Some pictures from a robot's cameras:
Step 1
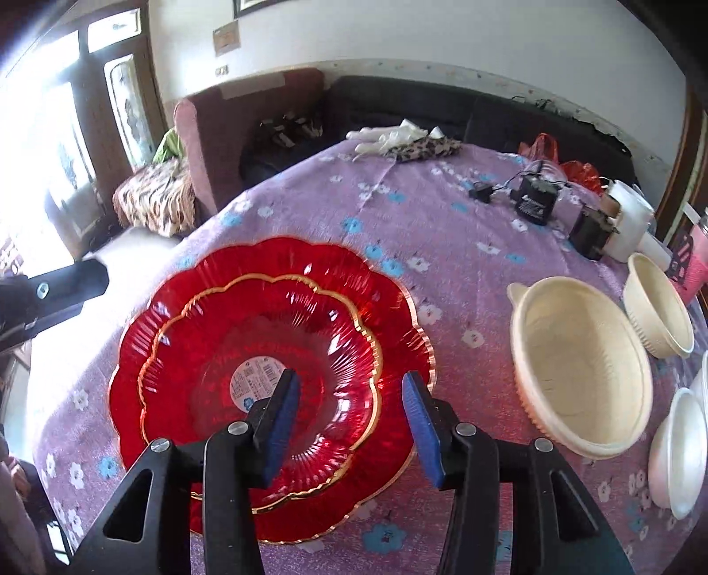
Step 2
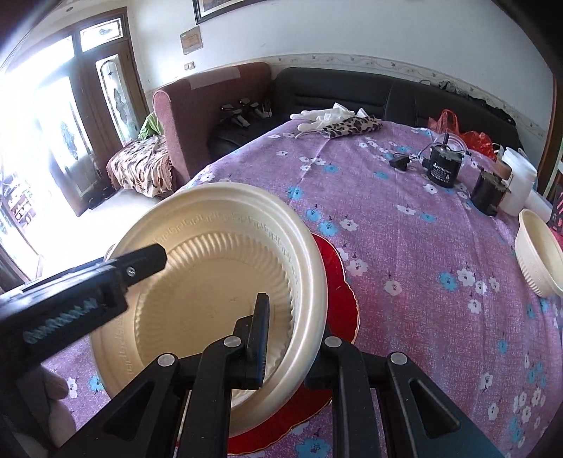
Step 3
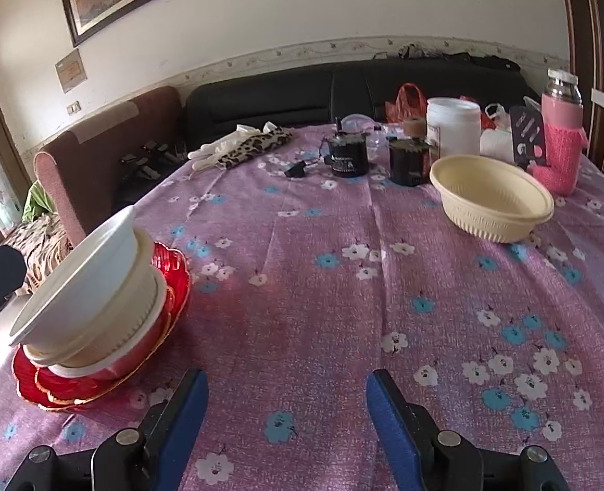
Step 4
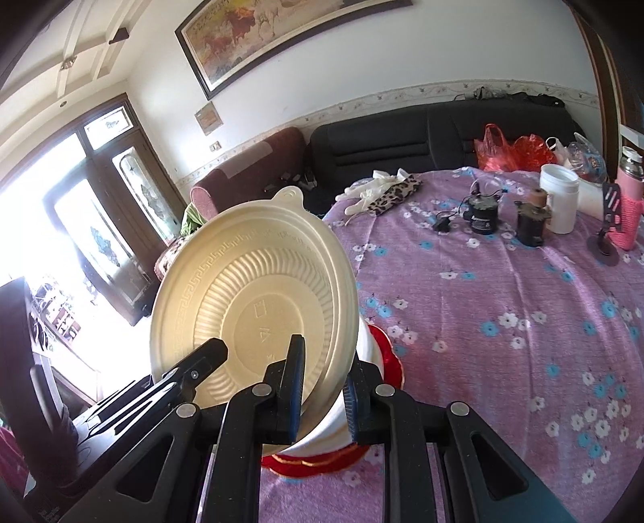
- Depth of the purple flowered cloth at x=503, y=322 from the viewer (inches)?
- 9.6 in
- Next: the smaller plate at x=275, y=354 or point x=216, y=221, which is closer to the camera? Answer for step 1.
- the smaller plate at x=275, y=354
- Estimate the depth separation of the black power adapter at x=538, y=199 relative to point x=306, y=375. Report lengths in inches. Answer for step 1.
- 4.1 in
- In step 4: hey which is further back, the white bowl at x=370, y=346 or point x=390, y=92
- point x=390, y=92
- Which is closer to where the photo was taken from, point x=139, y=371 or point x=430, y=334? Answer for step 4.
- point x=430, y=334
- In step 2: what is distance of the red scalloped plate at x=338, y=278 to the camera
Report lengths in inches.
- 5.7 in
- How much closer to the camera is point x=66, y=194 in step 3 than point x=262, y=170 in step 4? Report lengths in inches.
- 12.3 in
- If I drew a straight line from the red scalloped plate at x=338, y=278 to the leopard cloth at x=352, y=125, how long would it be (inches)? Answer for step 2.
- 16.2 in
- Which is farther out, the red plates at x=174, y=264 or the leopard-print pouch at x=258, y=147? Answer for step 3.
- the leopard-print pouch
